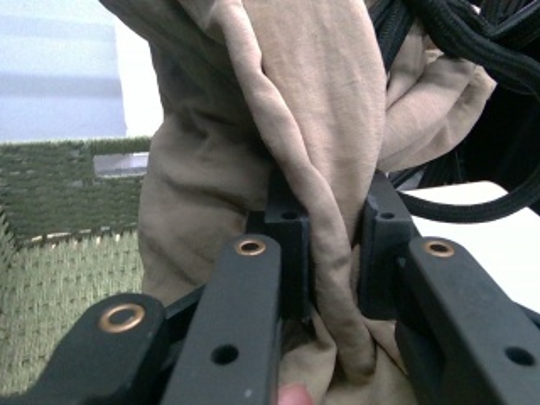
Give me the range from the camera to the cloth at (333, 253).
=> 8.8 centimeters
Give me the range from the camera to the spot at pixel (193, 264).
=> 12.0 centimeters
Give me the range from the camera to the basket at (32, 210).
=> 37.9 centimeters
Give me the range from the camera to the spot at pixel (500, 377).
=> 4.6 centimeters
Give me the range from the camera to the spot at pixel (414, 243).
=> 7.7 centimeters
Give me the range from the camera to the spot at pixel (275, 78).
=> 8.9 centimeters
